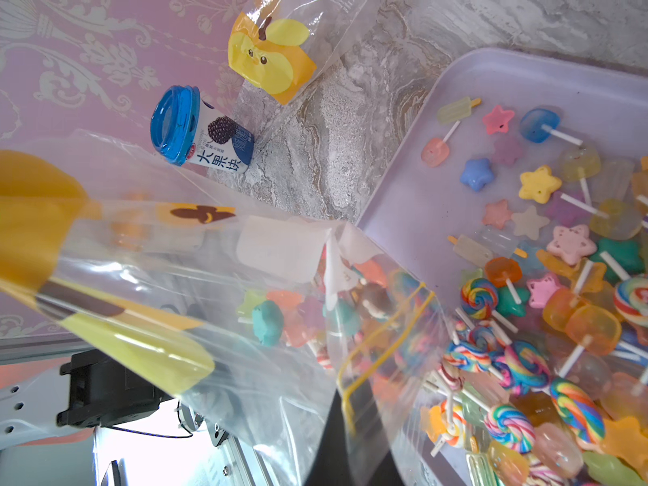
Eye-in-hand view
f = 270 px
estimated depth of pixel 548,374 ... 147 mm
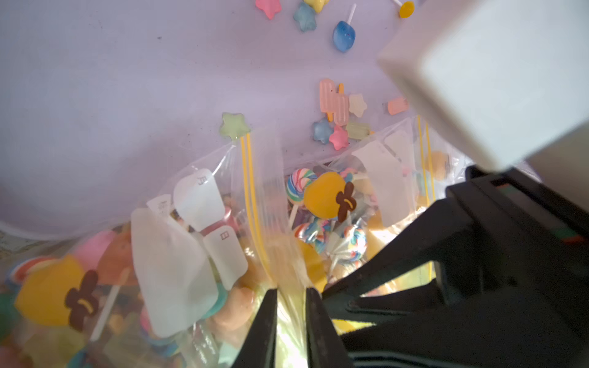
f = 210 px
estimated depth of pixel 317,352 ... 62 mm
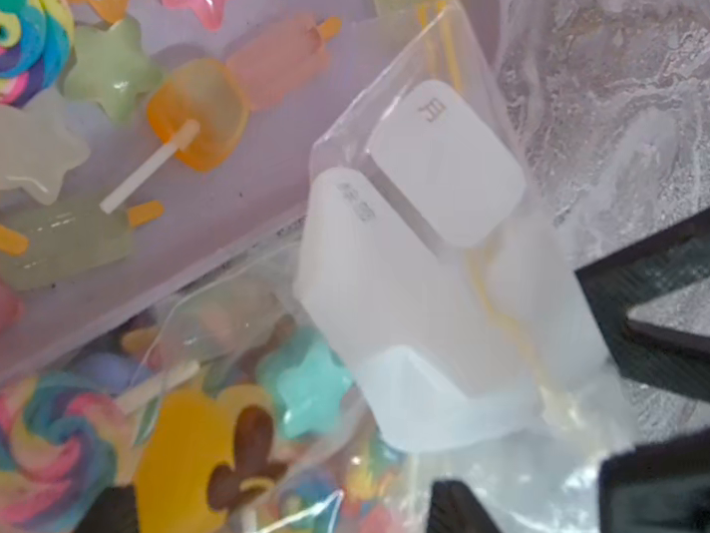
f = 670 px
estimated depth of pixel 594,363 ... 132 mm
